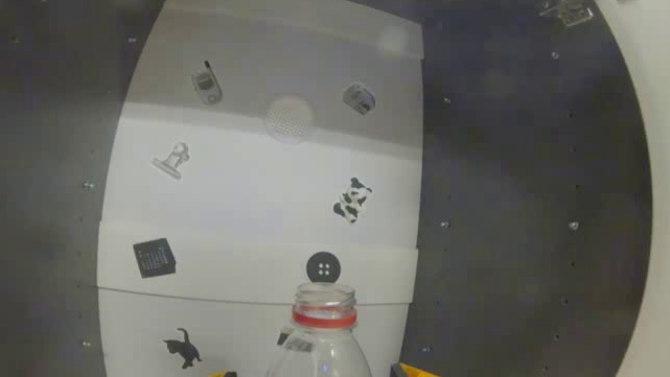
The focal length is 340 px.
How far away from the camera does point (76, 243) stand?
0.736ft

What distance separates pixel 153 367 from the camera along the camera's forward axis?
0.279 metres

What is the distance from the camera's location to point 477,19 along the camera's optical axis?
1.126 ft

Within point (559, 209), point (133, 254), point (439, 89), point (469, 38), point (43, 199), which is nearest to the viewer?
point (43, 199)

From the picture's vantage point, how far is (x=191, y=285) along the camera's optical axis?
31.5cm

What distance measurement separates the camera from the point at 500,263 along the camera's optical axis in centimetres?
28.2

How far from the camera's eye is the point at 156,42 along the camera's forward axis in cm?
33.3

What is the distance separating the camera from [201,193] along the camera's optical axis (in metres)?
0.335

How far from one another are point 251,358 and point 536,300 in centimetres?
30.7

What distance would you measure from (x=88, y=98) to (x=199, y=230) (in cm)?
19.0

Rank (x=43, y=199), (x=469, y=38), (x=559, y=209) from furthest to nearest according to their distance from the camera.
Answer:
(x=469, y=38)
(x=559, y=209)
(x=43, y=199)

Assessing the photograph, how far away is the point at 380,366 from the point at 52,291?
392 mm

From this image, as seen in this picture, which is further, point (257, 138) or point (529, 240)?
point (257, 138)

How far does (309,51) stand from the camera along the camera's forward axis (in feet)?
1.365

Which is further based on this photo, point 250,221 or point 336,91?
point 336,91

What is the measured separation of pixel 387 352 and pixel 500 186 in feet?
0.914

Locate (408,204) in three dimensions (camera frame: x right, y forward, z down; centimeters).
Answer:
(9.7, 43.4, 2.3)

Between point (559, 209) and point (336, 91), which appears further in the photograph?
point (336, 91)

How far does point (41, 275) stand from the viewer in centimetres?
15.6

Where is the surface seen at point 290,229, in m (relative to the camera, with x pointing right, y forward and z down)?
(-0.050, 0.370, 0.052)

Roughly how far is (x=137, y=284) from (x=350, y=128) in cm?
32.8

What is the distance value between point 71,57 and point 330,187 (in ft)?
1.027

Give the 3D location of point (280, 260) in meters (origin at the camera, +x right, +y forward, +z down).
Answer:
(-0.060, 0.359, 0.091)
